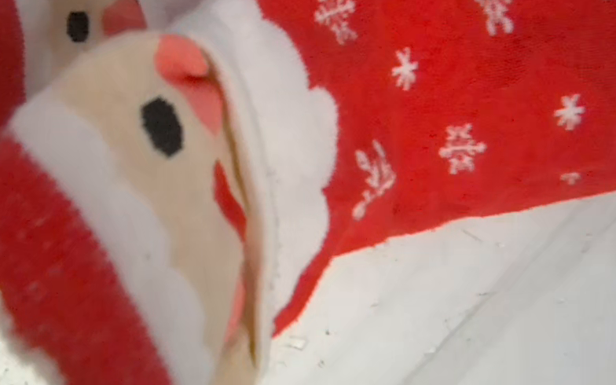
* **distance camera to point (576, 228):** 243 mm
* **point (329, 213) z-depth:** 149 mm
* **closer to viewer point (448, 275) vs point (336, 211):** point (336, 211)
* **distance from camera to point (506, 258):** 227 mm
